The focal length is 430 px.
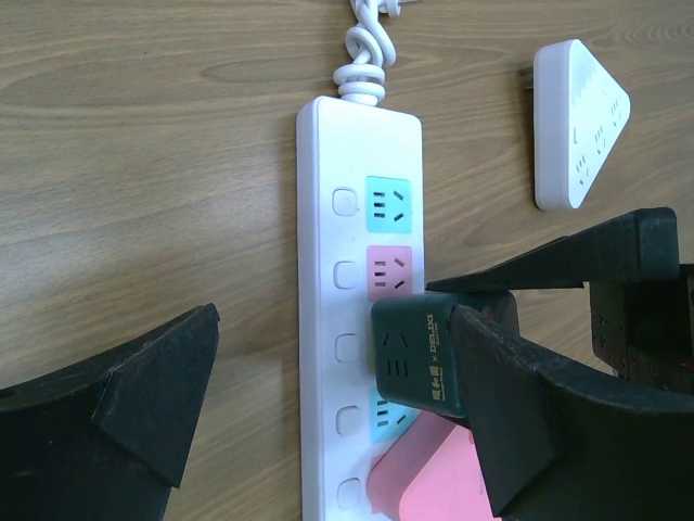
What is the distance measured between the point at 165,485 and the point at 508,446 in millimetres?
87

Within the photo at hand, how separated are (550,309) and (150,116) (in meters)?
0.352

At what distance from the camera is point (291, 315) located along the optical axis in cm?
25.8

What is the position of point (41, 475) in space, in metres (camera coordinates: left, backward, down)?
(0.048, -0.066, 0.033)

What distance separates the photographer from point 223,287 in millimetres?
238

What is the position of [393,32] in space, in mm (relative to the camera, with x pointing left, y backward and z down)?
(-31, -303, -169)

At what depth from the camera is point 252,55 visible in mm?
249

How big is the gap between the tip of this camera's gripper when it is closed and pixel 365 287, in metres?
0.101

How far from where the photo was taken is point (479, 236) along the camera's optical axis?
341 mm

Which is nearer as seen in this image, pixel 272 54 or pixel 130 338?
pixel 130 338

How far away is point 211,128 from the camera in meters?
0.237

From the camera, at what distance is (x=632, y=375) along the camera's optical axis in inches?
6.08

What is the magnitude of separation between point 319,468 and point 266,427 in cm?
3.9

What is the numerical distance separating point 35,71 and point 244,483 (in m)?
0.236

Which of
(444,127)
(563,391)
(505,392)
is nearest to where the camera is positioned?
(563,391)

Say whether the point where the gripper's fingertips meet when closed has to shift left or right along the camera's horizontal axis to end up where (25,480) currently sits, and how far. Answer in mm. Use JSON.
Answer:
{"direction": "left", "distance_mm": 43}

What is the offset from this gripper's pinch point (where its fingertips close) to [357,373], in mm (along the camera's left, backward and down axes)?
(-10, -96, 46)

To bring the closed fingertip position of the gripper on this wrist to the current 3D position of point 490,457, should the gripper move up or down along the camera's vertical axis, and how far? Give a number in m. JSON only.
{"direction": "down", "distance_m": 0.034}

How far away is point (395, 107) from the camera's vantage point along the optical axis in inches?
11.88

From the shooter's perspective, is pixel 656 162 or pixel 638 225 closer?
pixel 638 225

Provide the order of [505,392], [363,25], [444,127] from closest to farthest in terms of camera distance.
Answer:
[505,392] < [363,25] < [444,127]

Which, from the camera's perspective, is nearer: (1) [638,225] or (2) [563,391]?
(2) [563,391]

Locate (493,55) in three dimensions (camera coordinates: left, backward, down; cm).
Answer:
(-12.2, -35.6, -17.8)

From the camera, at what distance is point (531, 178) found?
37.7cm

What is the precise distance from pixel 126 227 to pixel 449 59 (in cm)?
26.6

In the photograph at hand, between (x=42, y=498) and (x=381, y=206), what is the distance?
0.700 feet

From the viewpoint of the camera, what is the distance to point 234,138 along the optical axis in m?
0.243
